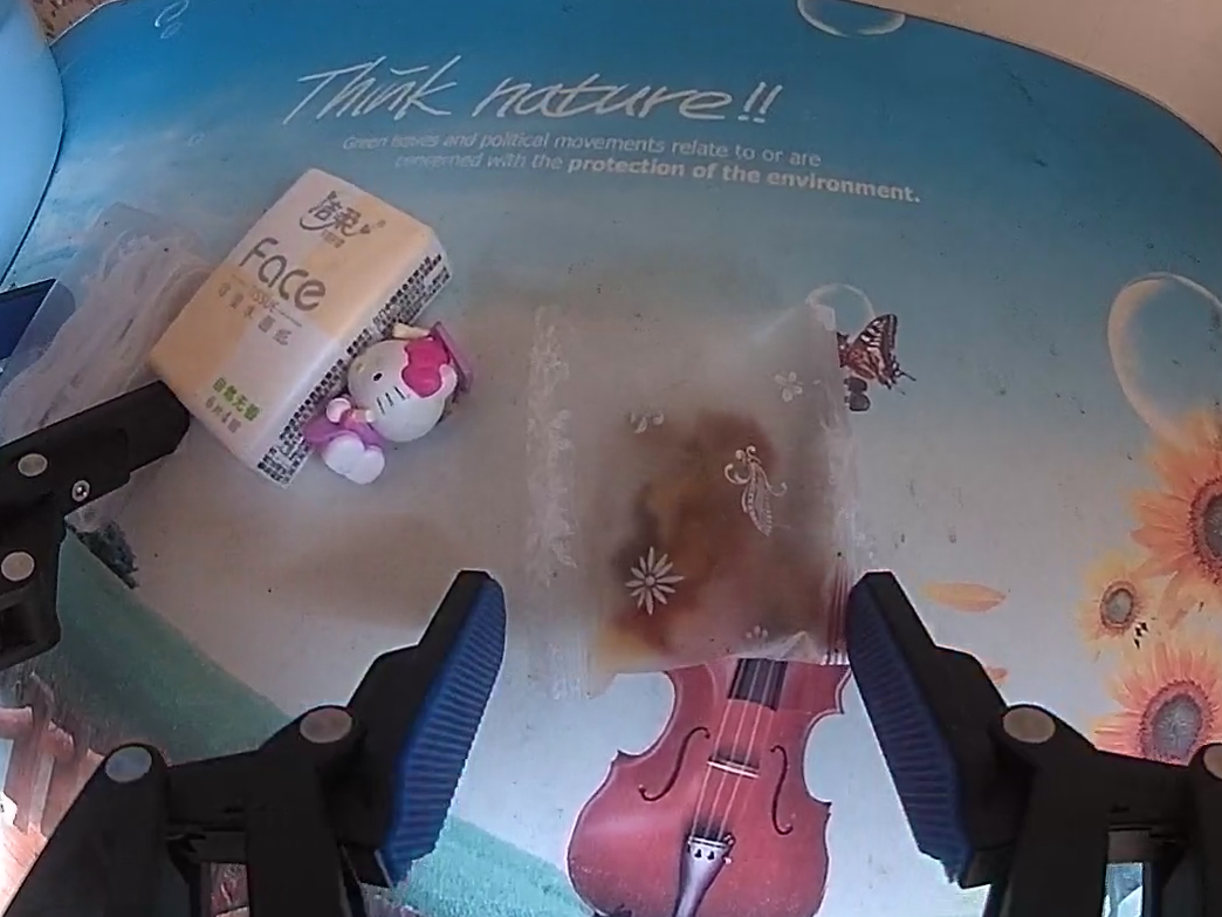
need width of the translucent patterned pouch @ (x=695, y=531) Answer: Approximately 6.6 cm.
